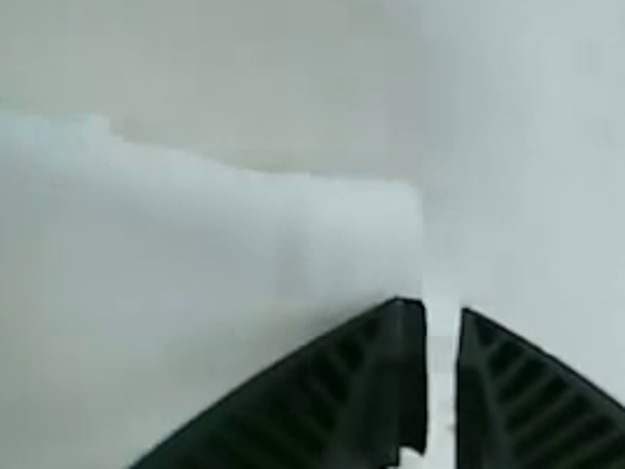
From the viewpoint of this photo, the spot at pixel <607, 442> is 101 mm away.
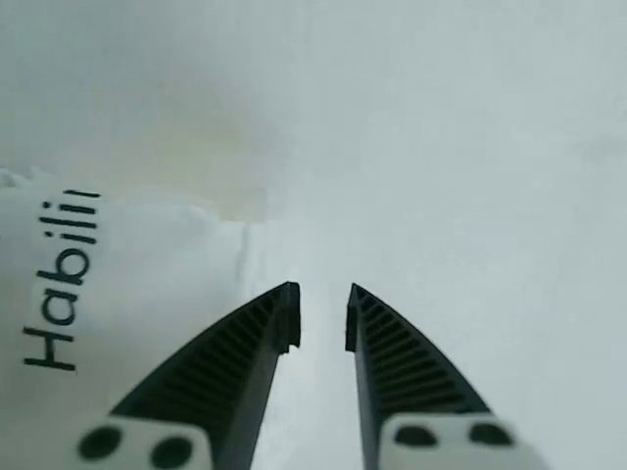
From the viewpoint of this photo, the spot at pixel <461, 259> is 188 mm away.
